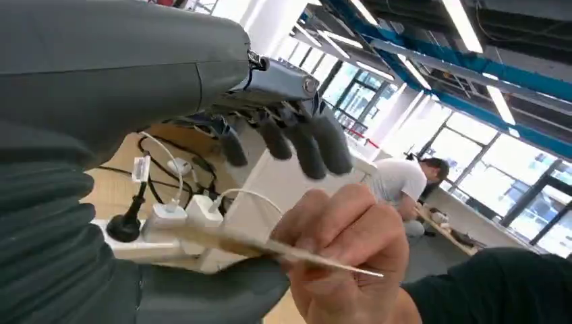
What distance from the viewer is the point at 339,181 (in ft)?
1.40

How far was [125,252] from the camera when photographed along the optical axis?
32.7cm

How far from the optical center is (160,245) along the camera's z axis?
1.175 feet

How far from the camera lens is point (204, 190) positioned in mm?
605

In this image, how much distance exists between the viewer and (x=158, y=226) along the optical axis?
1.127 ft

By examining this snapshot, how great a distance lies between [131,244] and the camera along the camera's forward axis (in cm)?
33.4

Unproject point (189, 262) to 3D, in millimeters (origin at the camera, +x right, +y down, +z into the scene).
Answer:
(-136, 133, 387)

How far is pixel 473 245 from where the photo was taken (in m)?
2.00

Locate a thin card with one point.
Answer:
(270, 248)

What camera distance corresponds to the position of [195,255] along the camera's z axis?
0.39 m
